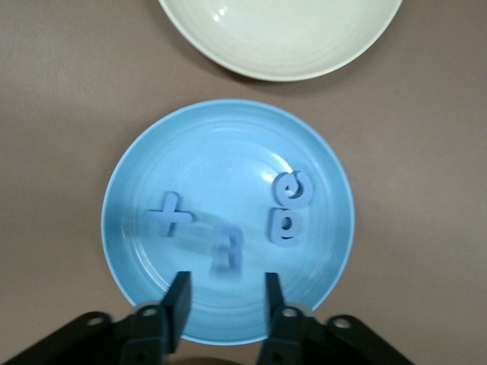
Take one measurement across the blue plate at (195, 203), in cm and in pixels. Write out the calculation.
True size ≈ 19.4 cm
Opposite edges: (124, 153), (332, 286)
Size in pixels = √((332 - 124)² + (286 - 153)²) = 247 px
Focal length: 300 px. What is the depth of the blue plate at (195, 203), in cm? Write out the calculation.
Distance = focal length · true size / size in pixels = 300 · 19.4 / 247 = 23.6 cm
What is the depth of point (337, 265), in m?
0.240
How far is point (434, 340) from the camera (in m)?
0.289
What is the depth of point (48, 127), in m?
0.228
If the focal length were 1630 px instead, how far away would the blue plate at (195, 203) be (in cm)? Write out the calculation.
Distance = focal length · true size / size in pixels = 1630 · 19.4 / 247 = 128.0 cm
